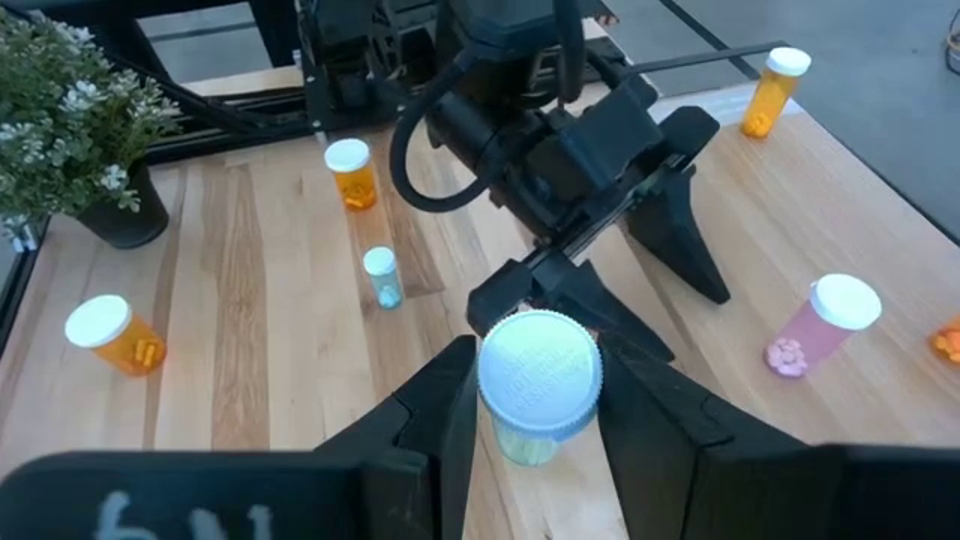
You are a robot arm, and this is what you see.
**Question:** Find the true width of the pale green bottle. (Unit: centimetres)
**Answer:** approximately 2.4 centimetres

